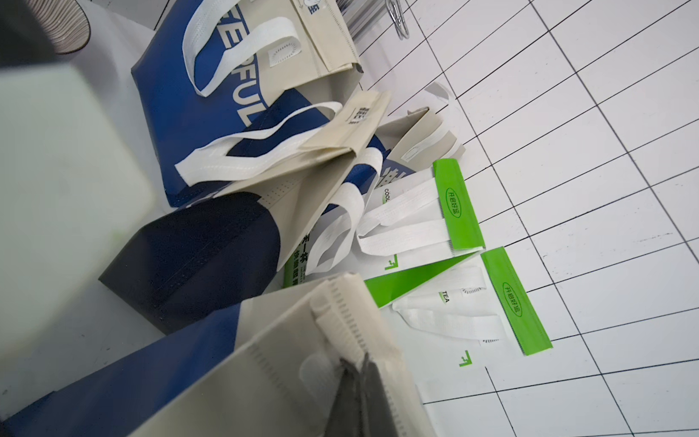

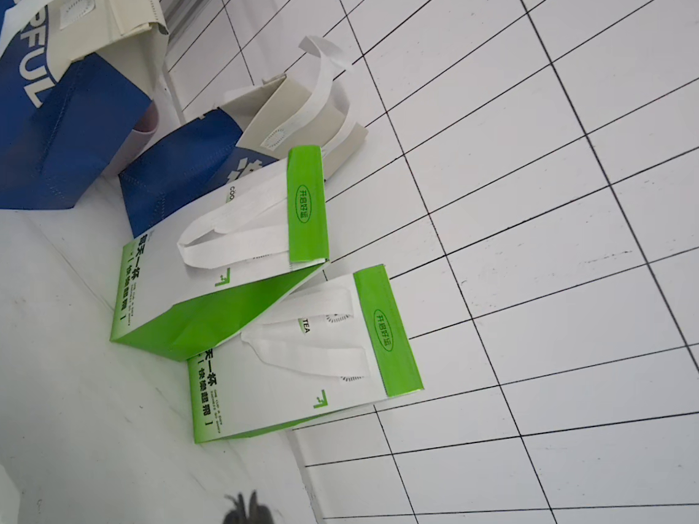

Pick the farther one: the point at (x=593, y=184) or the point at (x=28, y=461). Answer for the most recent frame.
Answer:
the point at (x=593, y=184)
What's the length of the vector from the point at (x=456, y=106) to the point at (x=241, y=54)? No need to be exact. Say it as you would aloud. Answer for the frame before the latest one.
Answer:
forty-one centimetres
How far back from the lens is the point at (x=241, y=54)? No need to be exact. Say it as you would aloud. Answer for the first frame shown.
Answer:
twenty-six centimetres
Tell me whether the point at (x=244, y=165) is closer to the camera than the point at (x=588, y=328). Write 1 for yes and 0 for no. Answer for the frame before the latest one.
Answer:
1
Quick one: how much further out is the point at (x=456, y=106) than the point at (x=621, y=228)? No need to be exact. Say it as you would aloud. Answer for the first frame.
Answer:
thirteen centimetres
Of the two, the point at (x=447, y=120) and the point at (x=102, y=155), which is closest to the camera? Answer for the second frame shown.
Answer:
the point at (x=102, y=155)
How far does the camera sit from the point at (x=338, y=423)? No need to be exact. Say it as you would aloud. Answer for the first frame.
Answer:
seven centimetres
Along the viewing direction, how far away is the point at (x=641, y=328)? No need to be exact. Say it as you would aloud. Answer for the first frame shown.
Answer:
thirty-nine centimetres
